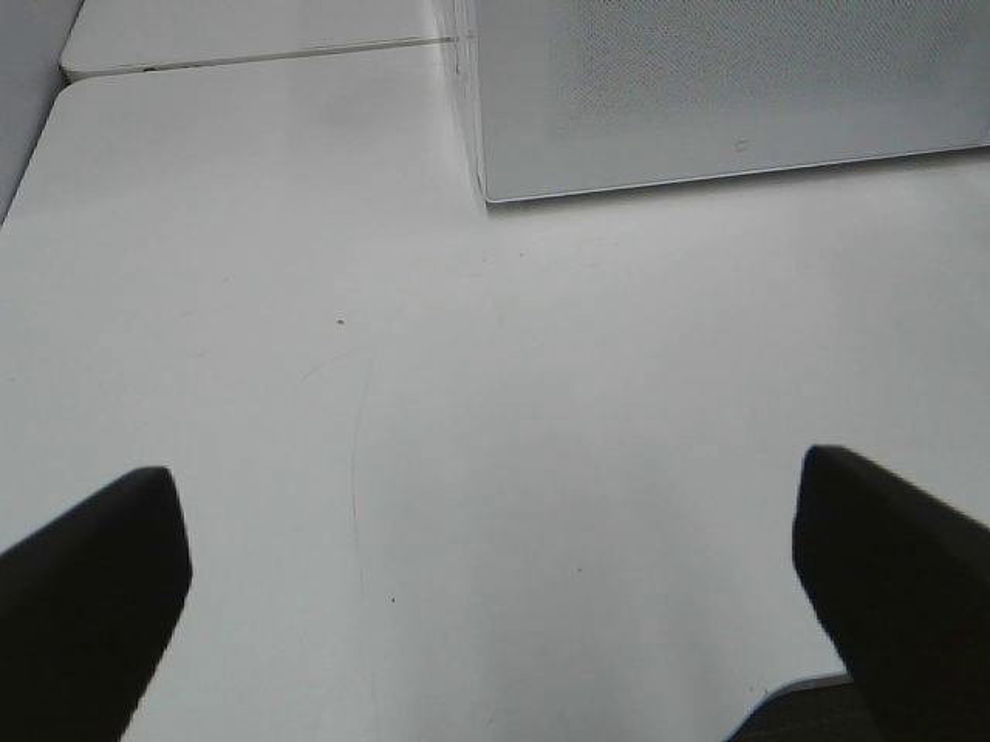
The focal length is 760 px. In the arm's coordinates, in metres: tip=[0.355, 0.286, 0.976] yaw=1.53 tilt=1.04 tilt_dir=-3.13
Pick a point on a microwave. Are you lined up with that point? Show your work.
Microwave: pixel (585, 96)
Where the gripper would land if it went straight down: below the picture
Offset right in the picture ≈ 0.046 m
Offset up in the picture ≈ 0.340 m
Picture right, in the arm's axes = (cos(yaw), sin(yaw)) = (cos(1.53), sin(1.53)) = (0.041, 0.999)
Picture up, in the arm's axes = (-sin(yaw), cos(yaw)) = (-0.999, 0.041)
Move = offset right * picture right + offset up * picture up = 0.046 * (0.041, 0.999) + 0.340 * (-0.999, 0.041) = (-0.338, 0.060) m
New position = tip + move = (0.355, 0.286) + (-0.338, 0.060) = (0.017, 0.346) m
Distance to move = sqrt((-0.338)^2 + 0.060^2) = 0.343 m
Lined up (within 0.02 m)? 0.343 >= 0.02, so no
